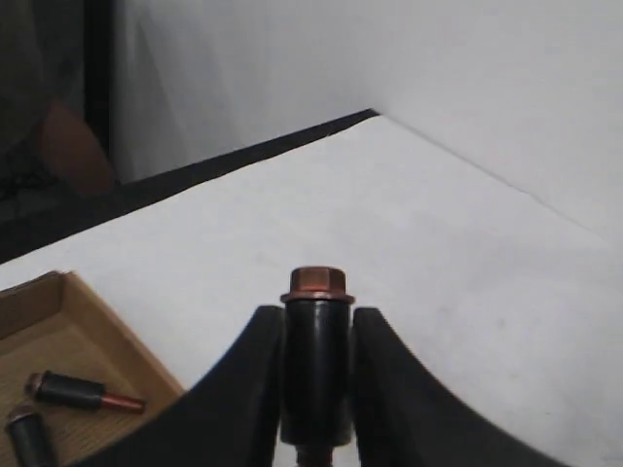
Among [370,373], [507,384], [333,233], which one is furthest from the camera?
[333,233]

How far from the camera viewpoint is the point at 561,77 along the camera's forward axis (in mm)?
642

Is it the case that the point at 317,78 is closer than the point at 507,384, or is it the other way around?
the point at 507,384

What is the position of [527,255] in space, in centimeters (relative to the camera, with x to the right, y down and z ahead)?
(27.0, 5.4, 60.8)

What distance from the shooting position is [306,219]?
1.804ft

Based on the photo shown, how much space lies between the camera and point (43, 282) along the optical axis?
348 millimetres

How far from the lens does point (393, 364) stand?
0.288 feet

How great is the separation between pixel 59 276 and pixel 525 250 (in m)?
0.524

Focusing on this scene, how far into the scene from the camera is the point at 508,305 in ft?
1.709

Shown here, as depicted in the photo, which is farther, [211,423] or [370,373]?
[370,373]

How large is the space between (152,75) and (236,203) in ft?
2.455

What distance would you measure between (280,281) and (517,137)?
452mm

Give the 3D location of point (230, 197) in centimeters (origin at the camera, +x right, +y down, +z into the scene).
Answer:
(-9.3, -1.7, 54.6)

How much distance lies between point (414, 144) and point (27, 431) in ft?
2.122

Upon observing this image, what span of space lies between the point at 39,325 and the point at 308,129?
47.5 cm

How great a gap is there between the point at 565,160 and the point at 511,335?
32.0 centimetres

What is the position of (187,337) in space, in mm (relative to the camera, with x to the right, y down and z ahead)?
(-100, 100, 386)

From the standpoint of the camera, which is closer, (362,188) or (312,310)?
(312,310)

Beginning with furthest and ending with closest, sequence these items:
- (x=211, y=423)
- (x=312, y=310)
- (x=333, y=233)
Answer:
(x=333, y=233) → (x=312, y=310) → (x=211, y=423)

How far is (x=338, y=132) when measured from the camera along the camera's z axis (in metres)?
0.751

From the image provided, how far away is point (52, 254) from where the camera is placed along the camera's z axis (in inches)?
16.39

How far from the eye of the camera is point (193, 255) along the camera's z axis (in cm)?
45.9

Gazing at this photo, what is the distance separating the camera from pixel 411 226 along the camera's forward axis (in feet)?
1.948
